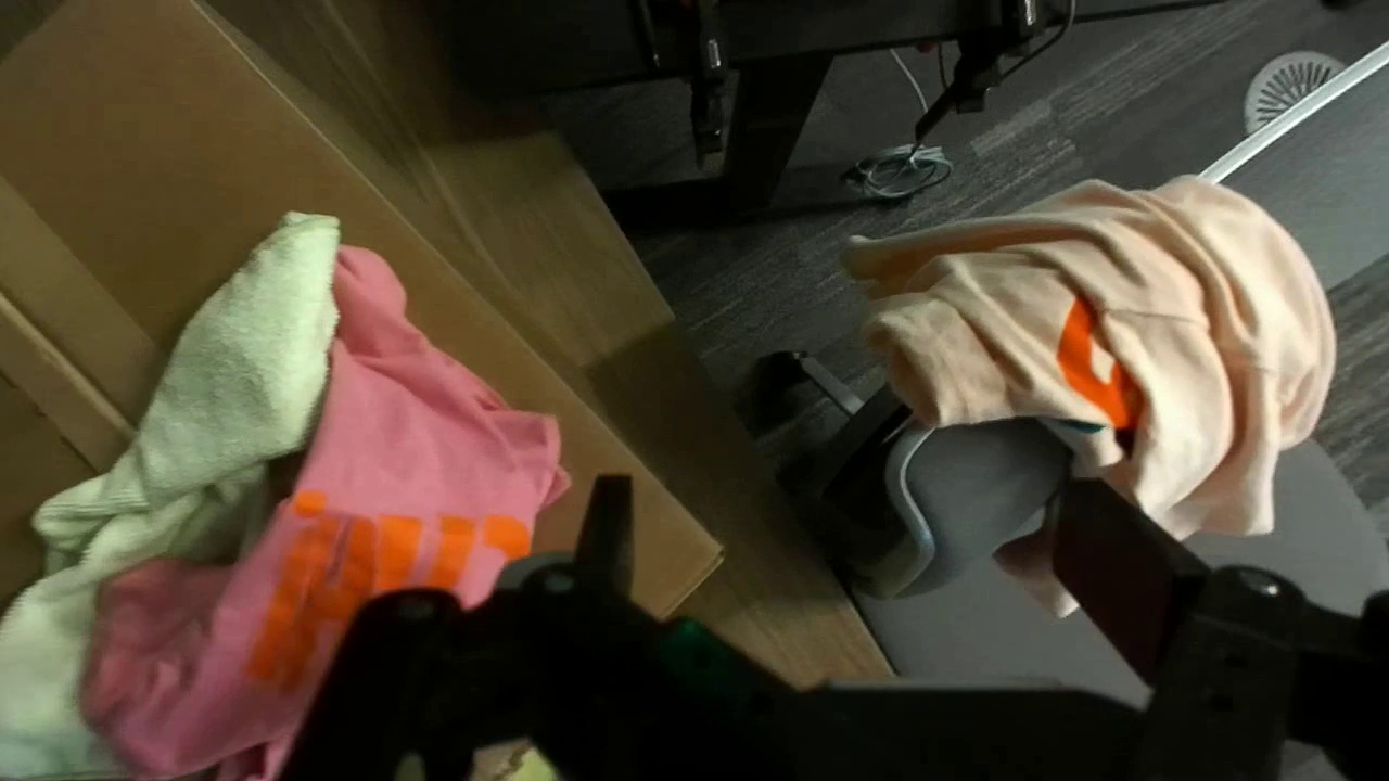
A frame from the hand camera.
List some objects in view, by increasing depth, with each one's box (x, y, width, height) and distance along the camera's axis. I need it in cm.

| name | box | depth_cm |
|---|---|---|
| pink shirt | [845, 177, 491, 437] | 33.6 |
| gray office chair | [801, 44, 588, 660] | 35.7 |
| light green towel | [0, 213, 339, 565] | 35.8 |
| pink shirt | [82, 247, 486, 532] | 35.9 |
| cardboard box | [0, 0, 719, 615] | 41.8 |

